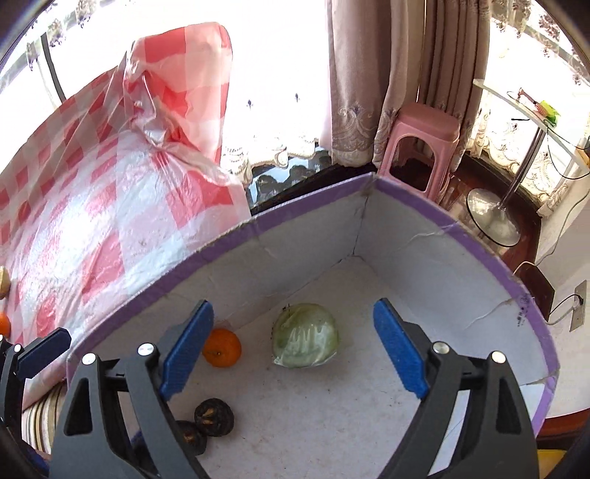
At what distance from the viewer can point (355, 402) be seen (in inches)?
6.52

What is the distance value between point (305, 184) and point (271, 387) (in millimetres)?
1007

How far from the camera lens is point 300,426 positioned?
157mm

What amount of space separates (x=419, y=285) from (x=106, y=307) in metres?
0.27

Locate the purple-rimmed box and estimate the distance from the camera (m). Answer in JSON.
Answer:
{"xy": [424, 206], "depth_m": 0.148}

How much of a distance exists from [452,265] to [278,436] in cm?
21.3

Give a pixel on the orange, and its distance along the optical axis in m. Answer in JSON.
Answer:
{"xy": [222, 348], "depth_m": 0.178}

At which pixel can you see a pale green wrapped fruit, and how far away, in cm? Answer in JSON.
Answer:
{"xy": [305, 334], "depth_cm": 17.6}

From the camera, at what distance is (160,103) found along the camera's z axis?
195 millimetres

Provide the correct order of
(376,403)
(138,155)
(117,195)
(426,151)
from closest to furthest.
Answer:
(376,403)
(117,195)
(138,155)
(426,151)

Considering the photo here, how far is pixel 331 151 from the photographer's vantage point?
1045mm

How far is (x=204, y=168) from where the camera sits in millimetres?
198

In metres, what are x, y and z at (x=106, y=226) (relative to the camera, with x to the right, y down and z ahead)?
(-0.187, -0.016, 0.169)

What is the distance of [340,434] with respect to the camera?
0.486 ft

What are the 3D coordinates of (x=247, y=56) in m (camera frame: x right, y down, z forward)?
(-0.170, -0.675, 0.606)

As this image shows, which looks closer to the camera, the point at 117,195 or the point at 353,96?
the point at 117,195

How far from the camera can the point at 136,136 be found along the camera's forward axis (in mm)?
294

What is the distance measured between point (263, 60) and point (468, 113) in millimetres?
1054

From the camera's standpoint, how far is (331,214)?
0.586 ft

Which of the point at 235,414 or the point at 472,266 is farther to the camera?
the point at 235,414
